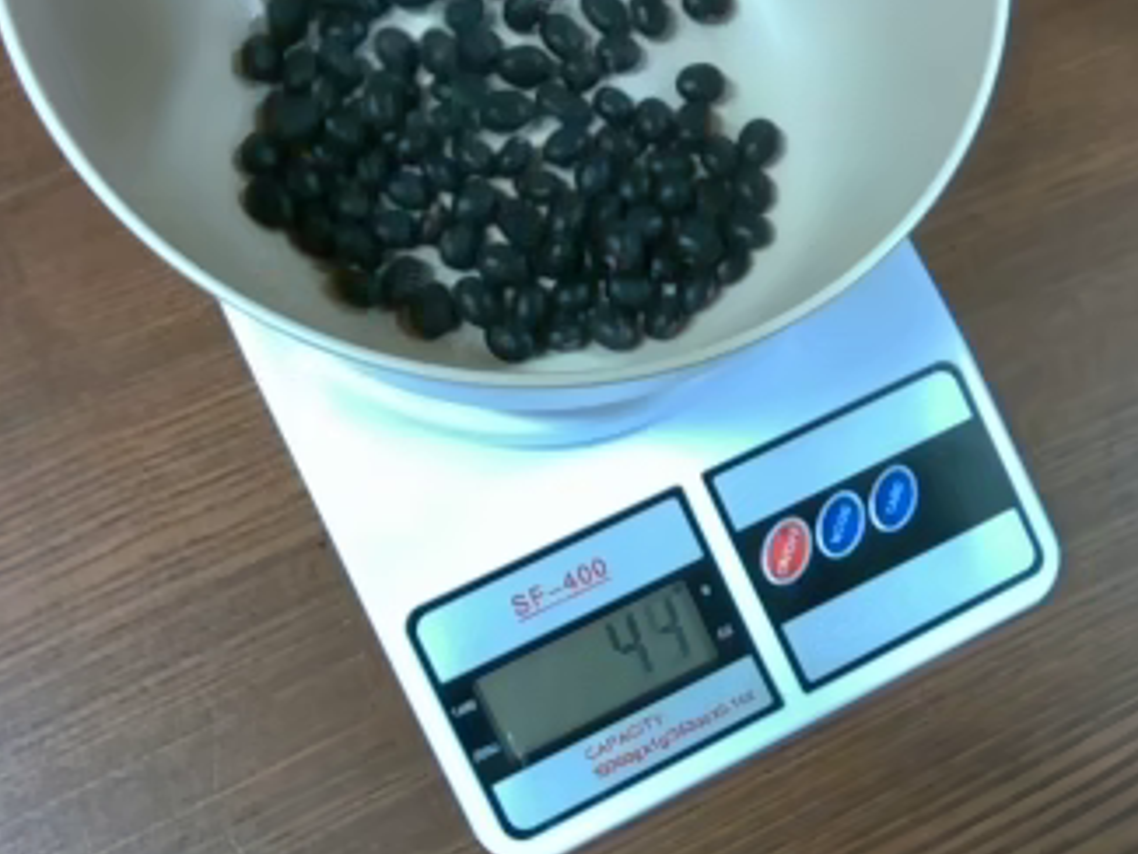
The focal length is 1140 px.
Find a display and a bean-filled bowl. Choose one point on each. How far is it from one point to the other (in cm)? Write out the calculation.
Display: at (628, 652), depth ≈ 25.3 cm
Bean-filled bowl: at (530, 159), depth ≈ 24.2 cm
Offset across the image ≈ 10.8 cm
Depth offset = 25.3 - 24.2 = 1.1 cm
Distance = sqrt(offset across the image^2 + depth offset^2) = sqrt(10.8^2 + 1.1^2) = 10.9 cm
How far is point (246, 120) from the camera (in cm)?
23.3
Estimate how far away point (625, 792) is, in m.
0.252
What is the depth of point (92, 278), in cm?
26.9
